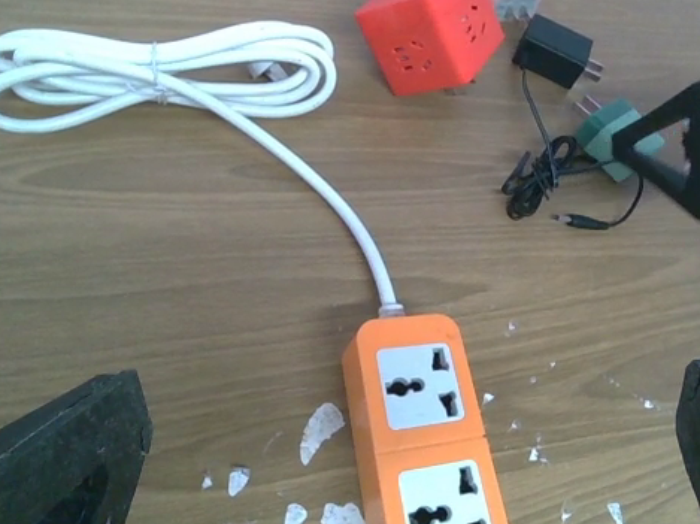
> In a mirrored copy of this image, which would be further right, the orange power strip or the plug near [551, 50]?
the orange power strip
> From the wrist camera's view, if the gripper slides right, is it moving toward or away from the plug?
toward
> Using the usual image convention with the origin at the top-left corner, which has a greater row index: the orange power strip or the plug?
the orange power strip
